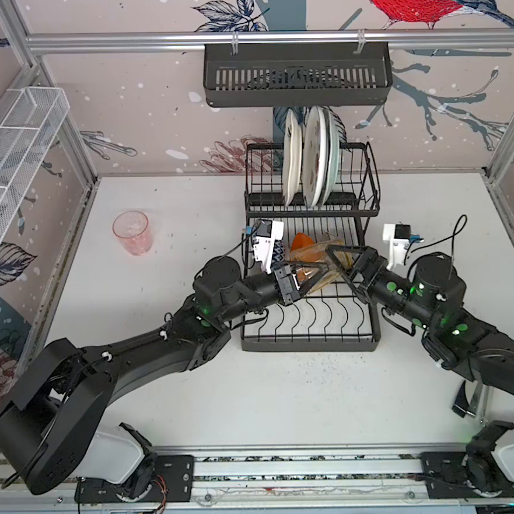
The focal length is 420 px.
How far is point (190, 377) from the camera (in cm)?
87.3
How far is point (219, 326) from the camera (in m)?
0.66
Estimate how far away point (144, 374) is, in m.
0.53
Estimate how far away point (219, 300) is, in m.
0.62
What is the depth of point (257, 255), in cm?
71.5
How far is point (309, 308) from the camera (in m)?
0.94
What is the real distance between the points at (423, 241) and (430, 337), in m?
0.17
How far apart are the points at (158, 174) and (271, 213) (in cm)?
56.9
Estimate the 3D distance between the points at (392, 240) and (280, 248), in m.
0.28
